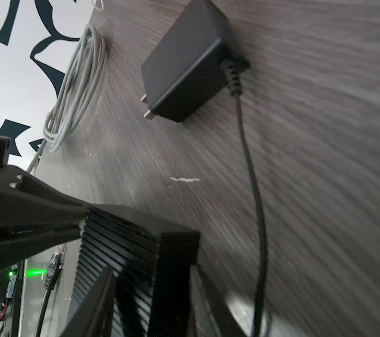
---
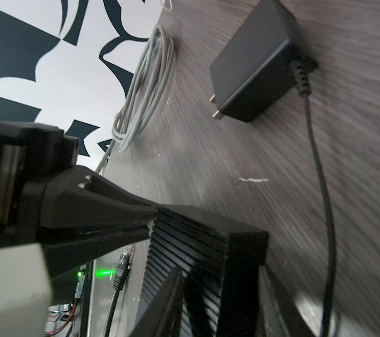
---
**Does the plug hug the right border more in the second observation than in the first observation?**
yes

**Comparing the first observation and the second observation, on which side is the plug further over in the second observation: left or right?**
right

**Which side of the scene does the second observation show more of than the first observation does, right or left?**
left

